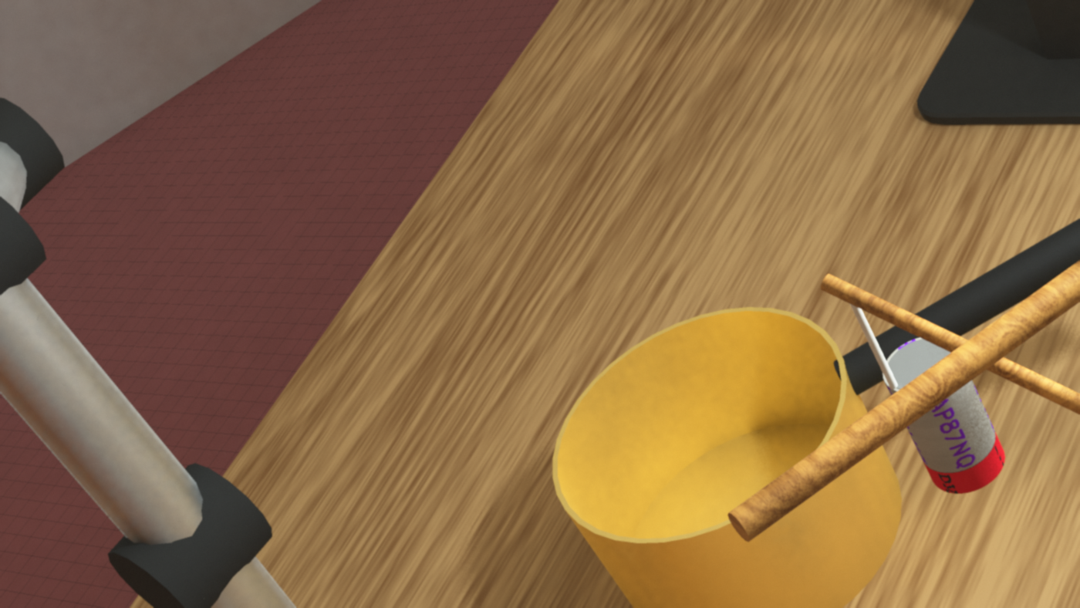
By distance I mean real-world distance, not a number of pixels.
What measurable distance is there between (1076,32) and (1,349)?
720 mm

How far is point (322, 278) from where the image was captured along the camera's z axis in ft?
10.759

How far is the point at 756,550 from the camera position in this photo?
1.037 meters

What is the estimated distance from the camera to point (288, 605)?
1.070 m

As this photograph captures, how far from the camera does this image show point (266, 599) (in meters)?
1.052

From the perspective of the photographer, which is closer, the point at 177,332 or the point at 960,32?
the point at 960,32

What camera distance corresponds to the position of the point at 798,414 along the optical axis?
118.6cm

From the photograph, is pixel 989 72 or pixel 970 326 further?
pixel 989 72

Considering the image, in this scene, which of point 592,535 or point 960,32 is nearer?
point 592,535

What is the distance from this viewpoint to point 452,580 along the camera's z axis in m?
1.232

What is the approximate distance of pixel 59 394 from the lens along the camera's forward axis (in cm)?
95.5

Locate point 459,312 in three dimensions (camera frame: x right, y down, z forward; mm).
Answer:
(-57, 6, 1435)

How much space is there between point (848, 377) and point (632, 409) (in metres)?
0.152

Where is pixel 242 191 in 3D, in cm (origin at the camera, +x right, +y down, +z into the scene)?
(-52.6, -19.9, 360.9)

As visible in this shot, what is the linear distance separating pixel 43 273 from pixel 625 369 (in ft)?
8.952

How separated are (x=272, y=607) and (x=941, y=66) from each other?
2.000 ft

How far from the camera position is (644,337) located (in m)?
1.321
